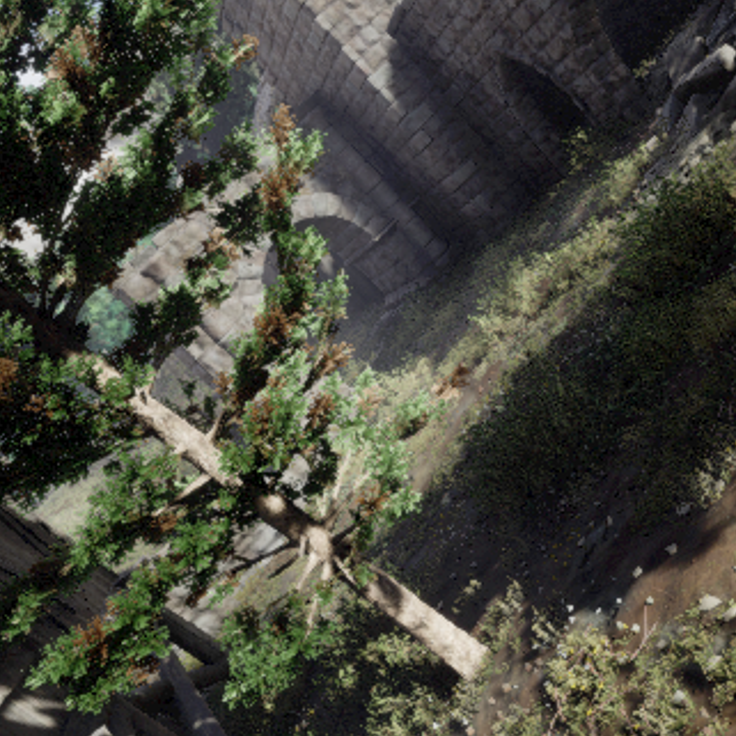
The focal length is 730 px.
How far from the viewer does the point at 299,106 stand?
19.4 meters

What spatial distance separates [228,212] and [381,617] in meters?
5.20

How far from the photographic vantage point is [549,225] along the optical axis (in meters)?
15.1

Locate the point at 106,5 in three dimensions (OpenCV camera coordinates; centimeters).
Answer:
(-163, -227, 482)

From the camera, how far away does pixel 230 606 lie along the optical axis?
16.8 m

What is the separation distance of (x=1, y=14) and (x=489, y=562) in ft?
22.8

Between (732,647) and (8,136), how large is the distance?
5.80m

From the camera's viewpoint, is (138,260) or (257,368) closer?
(257,368)

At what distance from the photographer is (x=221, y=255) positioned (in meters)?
7.01

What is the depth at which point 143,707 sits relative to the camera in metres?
9.25

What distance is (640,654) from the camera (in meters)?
5.01

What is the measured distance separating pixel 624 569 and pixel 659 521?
49 centimetres

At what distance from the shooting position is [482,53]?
15362mm

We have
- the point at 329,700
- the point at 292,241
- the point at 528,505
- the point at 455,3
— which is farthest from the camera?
the point at 455,3

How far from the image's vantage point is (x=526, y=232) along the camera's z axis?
1599 centimetres

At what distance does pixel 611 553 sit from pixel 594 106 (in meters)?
10.5

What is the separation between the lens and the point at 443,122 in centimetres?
1759

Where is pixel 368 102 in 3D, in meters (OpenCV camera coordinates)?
(0.06, -6.42, 18.08)

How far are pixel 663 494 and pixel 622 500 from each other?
0.61m

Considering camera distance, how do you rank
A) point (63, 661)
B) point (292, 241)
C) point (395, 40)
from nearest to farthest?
point (63, 661), point (292, 241), point (395, 40)

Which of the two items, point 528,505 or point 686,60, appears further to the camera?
point 686,60

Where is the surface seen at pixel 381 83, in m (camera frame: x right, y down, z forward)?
(0.38, -6.54, 17.22)

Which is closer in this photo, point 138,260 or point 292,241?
point 292,241
